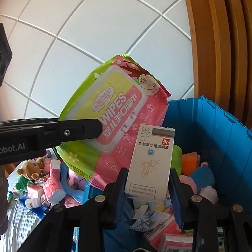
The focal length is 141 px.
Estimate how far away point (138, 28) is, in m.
0.585
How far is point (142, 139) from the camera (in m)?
0.114
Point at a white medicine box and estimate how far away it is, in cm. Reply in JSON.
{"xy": [150, 160], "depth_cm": 10.6}
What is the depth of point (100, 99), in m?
0.138
